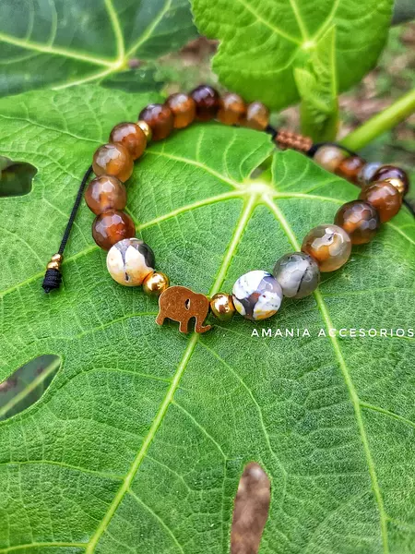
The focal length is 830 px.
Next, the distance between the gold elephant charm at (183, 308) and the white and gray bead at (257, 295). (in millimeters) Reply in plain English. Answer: roughly 12 mm
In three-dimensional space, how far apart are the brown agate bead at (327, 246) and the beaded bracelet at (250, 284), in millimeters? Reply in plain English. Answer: 15 mm
